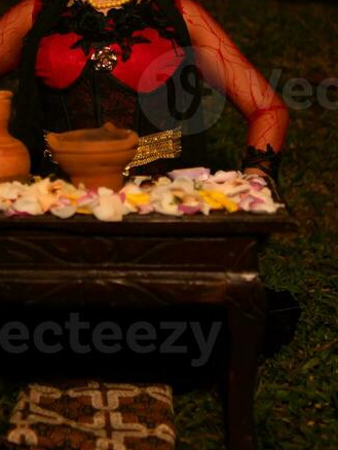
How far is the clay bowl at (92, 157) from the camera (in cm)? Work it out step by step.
Edges: (46, 143), (138, 143)
Physical span ≈ 30.3 cm
Apparent span = 138 − 46 = 92 px
Focal length ≈ 1060 px
Distance = focal length × physical span / apparent span = 1060 × 30.3 / 92 = 349.1 cm
